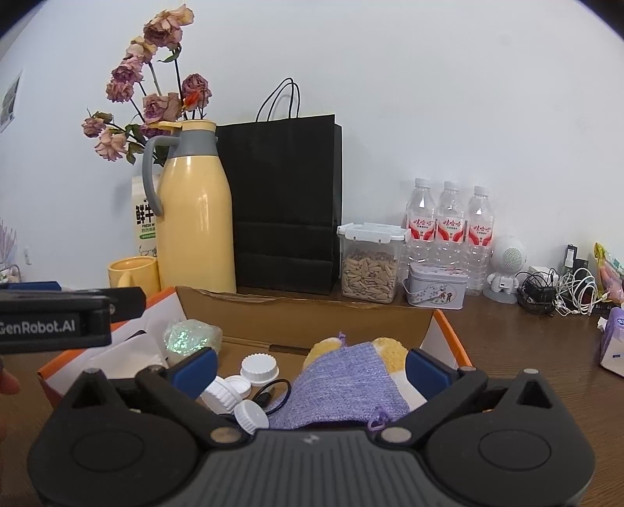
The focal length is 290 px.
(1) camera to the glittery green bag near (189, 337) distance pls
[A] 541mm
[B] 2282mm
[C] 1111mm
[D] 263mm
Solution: D
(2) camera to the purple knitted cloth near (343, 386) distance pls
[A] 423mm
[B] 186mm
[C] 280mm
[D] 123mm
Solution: B
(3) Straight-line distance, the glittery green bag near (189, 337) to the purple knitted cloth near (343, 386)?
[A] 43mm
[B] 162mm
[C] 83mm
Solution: B
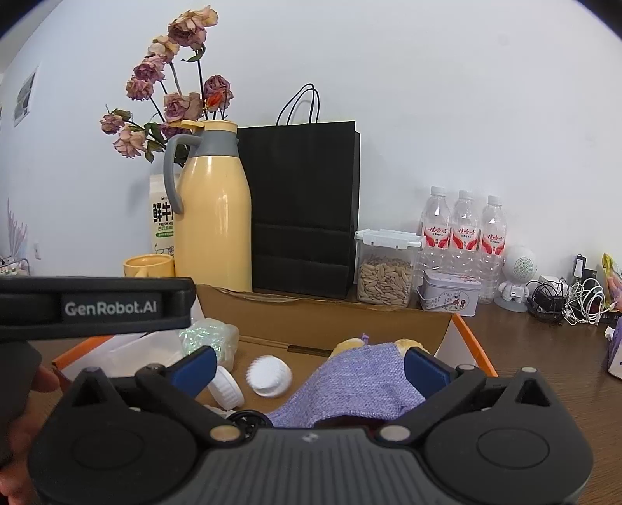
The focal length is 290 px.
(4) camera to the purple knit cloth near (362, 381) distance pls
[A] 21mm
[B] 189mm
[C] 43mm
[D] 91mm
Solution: B
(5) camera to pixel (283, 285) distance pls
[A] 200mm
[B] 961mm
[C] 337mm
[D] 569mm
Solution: D
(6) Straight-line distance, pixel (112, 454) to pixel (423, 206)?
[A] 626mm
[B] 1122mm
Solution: A
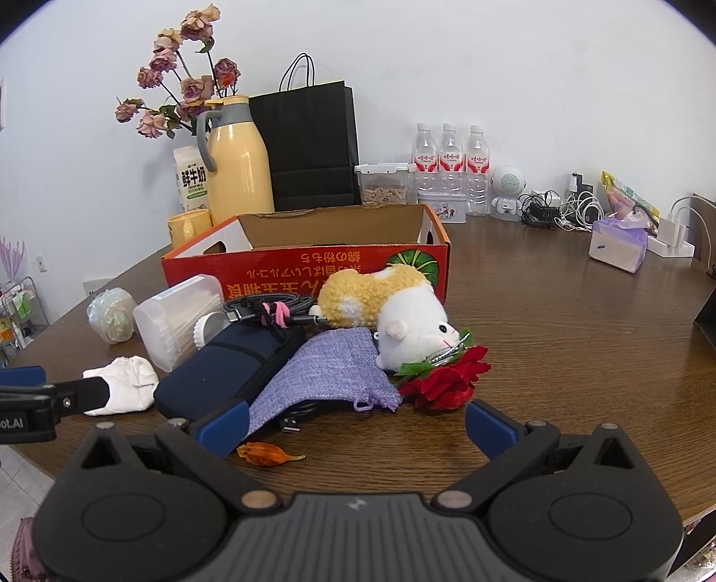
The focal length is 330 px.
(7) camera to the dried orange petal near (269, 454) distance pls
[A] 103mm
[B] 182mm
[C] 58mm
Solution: B
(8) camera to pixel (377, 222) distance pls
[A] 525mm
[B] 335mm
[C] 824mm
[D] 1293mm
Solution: A
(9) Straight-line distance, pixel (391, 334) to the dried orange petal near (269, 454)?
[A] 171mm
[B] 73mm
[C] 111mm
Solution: C
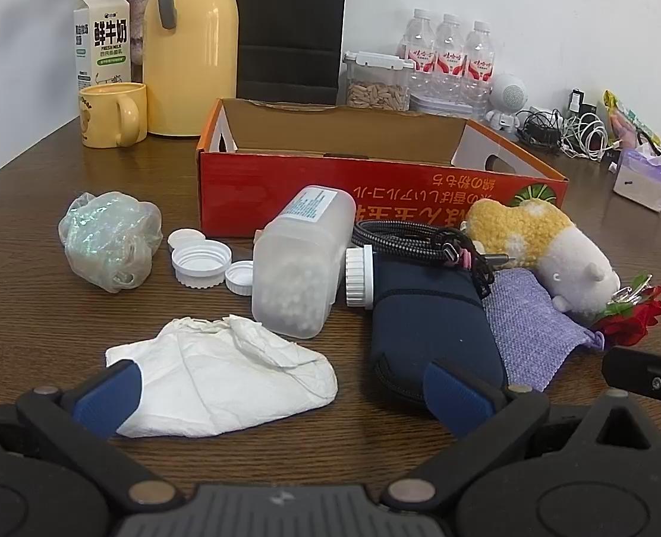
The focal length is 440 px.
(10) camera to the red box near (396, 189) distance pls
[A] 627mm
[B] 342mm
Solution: B
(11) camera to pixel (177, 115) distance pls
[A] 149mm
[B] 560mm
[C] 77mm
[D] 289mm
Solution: B
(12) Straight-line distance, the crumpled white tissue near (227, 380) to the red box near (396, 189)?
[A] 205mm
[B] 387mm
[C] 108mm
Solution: A
